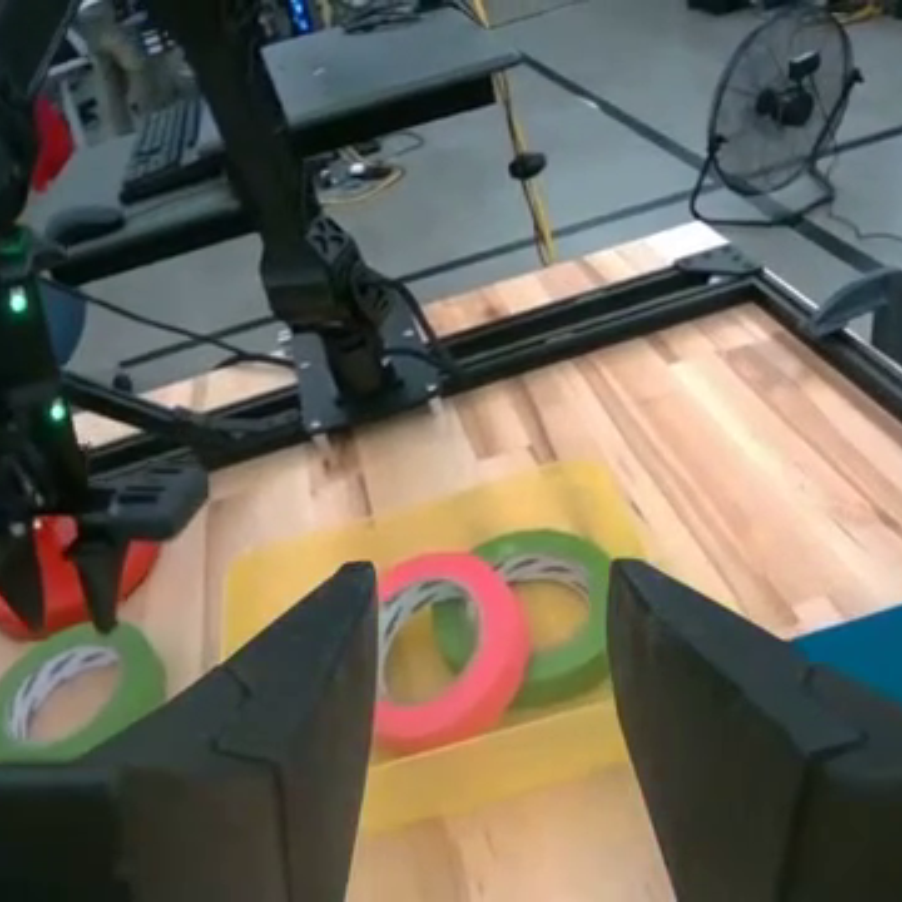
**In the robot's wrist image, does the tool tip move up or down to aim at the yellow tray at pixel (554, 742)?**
down

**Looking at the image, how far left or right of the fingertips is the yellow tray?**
right by 2.2 inches

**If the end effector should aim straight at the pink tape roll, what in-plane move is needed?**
left by 0.0 inches and down by 9.1 inches

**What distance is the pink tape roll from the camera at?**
around 17.1 inches

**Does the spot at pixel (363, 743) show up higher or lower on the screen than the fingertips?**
lower

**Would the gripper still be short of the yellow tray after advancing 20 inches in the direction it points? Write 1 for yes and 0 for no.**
0

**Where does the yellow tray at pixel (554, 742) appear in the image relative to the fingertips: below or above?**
below

